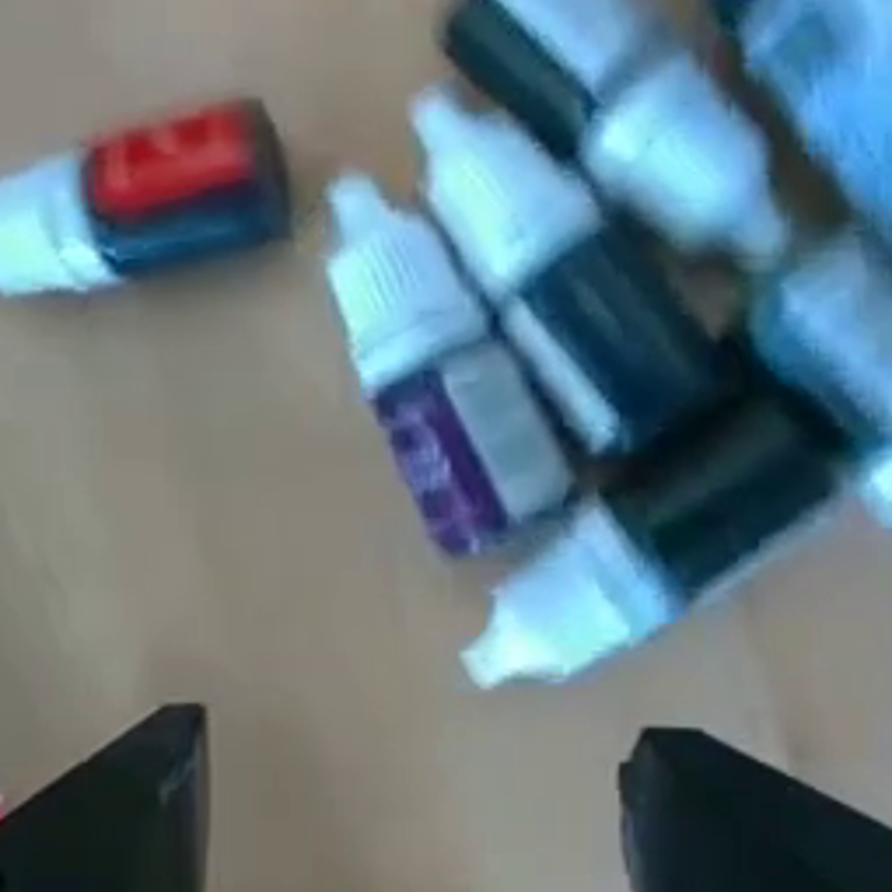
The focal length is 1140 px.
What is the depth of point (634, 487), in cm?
13.4
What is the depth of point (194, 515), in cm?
16.0
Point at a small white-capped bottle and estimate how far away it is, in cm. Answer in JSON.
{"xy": [564, 47], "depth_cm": 12.9}
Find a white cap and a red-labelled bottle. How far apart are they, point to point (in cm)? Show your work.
White cap: pixel (508, 201), depth ~ 13.3 cm
Red-labelled bottle: pixel (152, 201), depth ~ 14.0 cm
Gap across the image ~ 4.3 cm
Depth gap = 14.0 - 13.3 = 0.7 cm
Total distance = sqrt(gap across the image**2 + depth gap**2) = sqrt(4.3**2 + 0.7**2) = 4.4 cm
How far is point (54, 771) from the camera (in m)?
0.168
